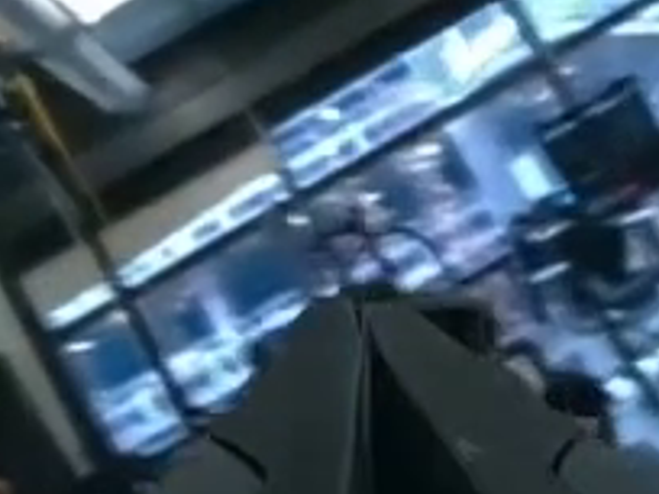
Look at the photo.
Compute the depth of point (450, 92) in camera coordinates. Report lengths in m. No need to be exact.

That's 4.8 metres.

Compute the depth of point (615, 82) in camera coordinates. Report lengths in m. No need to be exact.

That's 4.7 metres.

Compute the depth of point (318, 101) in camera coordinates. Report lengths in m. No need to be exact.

That's 4.8 metres.

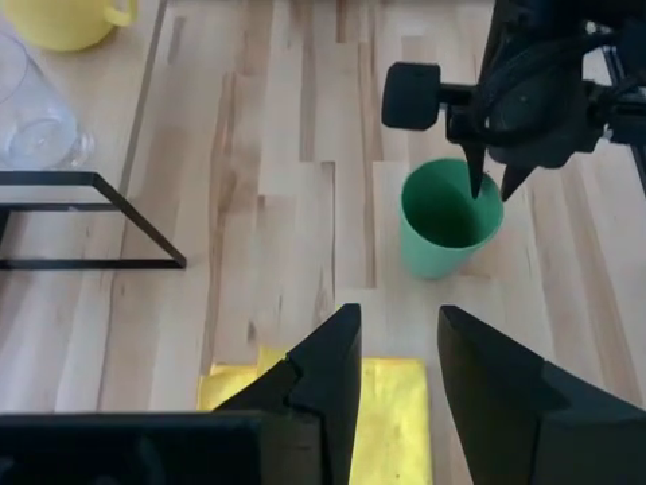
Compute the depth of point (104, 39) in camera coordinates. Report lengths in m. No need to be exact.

That's 0.4 metres.

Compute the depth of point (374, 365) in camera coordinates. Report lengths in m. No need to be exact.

That's 0.4 metres.

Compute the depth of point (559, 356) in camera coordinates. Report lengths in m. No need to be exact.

That's 0.4 metres.

